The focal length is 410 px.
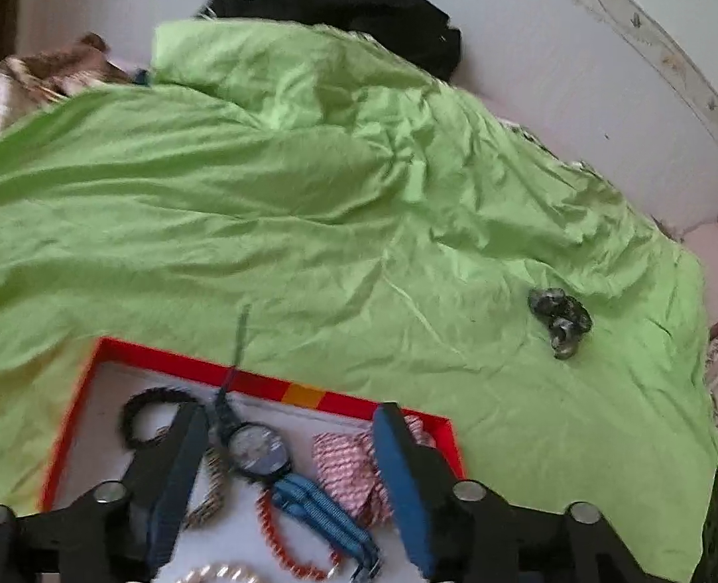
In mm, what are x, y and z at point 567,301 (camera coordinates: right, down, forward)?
(282, 11, 494)

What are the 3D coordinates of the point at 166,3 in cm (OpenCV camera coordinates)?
(-36.6, -61.0, 61.8)

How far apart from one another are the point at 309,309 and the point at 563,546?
307mm

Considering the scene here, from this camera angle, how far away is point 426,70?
1.928ft

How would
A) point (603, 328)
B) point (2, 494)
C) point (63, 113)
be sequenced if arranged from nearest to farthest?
point (2, 494), point (63, 113), point (603, 328)

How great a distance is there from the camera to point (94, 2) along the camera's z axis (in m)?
0.587

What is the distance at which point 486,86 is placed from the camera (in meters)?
0.728

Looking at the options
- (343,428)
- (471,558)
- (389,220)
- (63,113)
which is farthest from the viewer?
(389,220)

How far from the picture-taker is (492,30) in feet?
2.138

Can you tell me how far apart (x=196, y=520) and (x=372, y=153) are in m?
0.445

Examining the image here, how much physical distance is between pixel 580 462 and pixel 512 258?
300 millimetres

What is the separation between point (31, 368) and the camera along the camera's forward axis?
0.621 ft

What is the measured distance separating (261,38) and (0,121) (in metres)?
0.350

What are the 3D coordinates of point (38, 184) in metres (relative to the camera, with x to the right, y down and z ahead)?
(-0.300, -0.109, 0.290)

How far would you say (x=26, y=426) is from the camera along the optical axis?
16.9 cm

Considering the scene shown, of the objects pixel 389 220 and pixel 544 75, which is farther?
pixel 544 75

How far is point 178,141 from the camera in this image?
38.4cm

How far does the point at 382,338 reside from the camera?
14.74 inches

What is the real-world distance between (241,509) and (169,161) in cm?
33.4

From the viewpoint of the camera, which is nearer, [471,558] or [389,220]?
[471,558]

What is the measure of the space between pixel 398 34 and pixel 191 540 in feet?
2.245

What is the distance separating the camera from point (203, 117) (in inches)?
16.85

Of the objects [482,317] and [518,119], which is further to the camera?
[518,119]
